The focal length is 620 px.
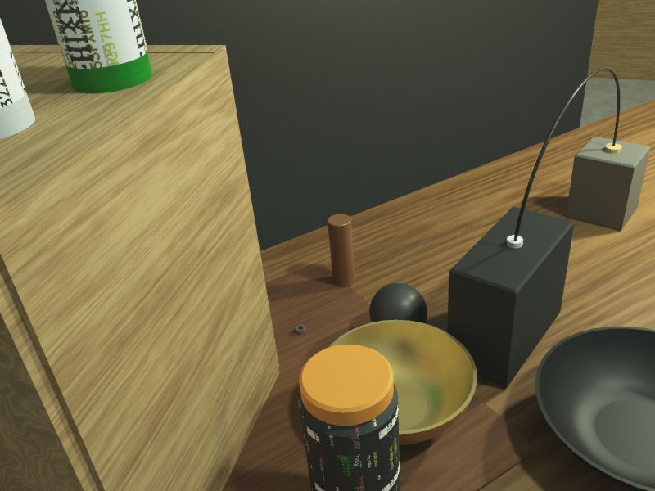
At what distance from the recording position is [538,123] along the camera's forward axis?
1277 millimetres

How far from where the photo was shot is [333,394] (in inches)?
14.57

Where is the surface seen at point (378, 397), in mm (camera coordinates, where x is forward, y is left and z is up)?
(366, -30, -89)

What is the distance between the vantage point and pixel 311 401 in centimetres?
36.8

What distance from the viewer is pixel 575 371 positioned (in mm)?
544

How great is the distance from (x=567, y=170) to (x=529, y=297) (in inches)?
16.98

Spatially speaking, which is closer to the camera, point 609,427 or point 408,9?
point 609,427

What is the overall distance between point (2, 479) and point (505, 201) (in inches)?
26.46

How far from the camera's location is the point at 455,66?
43.04 inches

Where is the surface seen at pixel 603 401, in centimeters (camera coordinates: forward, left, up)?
(53.4, -23.6, -13.3)

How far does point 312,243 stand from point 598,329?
359mm

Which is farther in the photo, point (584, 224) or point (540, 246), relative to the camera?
point (584, 224)

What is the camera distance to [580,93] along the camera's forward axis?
1307mm

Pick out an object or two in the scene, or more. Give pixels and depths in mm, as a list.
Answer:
- cylinder (341, 250): 674 mm
- jar (350, 421): 364 mm
- ball (398, 304): 587 mm

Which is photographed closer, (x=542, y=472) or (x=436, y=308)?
(x=542, y=472)

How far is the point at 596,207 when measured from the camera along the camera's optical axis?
2.493ft

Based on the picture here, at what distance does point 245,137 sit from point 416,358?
0.494 meters

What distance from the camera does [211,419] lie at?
46.2 cm
